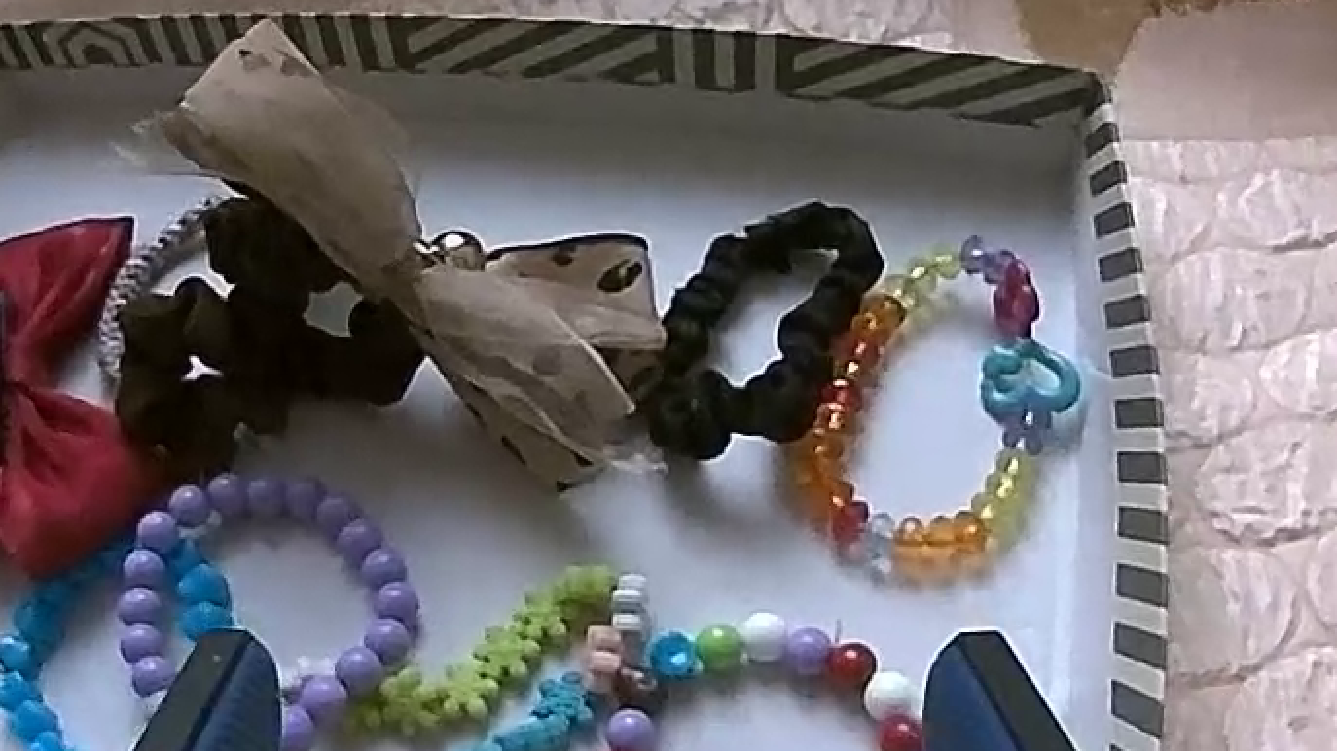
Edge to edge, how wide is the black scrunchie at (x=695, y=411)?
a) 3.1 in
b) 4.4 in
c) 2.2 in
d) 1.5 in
d)
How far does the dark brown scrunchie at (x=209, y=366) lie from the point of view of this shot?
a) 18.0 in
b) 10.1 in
b)
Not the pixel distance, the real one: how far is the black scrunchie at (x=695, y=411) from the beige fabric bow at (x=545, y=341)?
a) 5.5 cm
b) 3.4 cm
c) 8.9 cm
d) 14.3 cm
b)
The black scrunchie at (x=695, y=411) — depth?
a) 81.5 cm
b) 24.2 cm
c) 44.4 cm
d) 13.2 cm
b)
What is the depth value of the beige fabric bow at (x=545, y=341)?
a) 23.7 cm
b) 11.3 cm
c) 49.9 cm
a)
